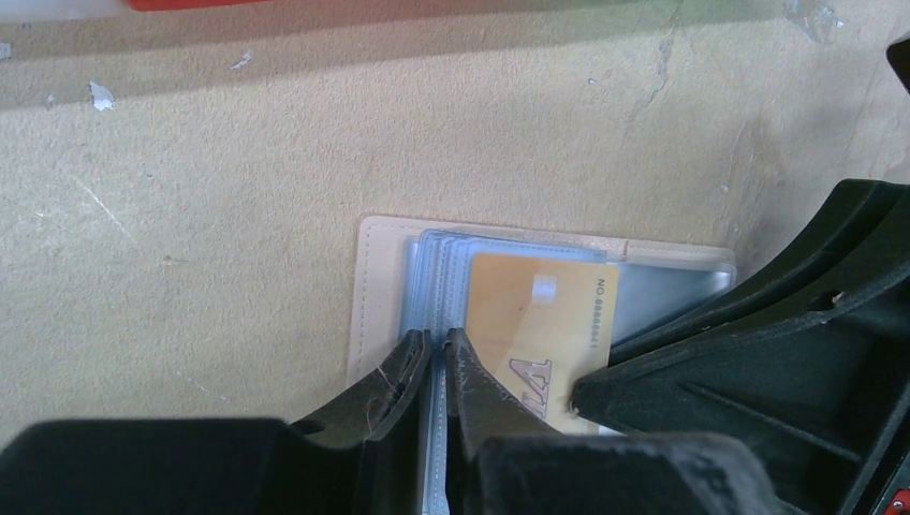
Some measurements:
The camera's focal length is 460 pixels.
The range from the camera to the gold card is 6 in.
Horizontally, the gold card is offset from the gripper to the right.
